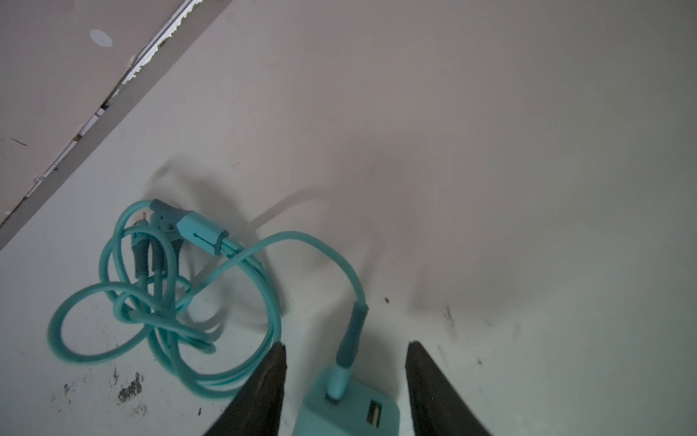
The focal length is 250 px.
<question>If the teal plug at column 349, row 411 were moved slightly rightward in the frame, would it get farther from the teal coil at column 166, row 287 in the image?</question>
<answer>Yes.</answer>
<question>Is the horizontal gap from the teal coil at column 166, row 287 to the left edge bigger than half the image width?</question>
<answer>No.</answer>
